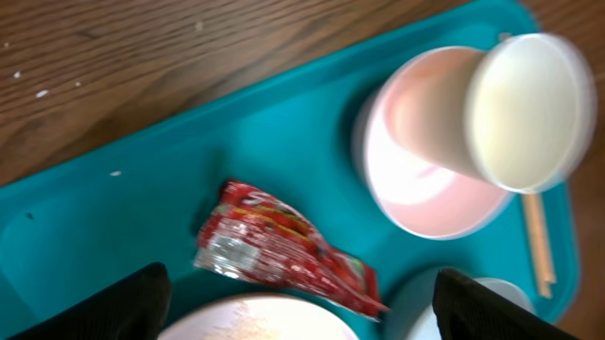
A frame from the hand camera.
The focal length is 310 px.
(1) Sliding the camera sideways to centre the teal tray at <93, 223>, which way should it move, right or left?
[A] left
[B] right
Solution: A
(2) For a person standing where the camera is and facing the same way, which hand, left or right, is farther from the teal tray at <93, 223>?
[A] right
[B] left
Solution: A
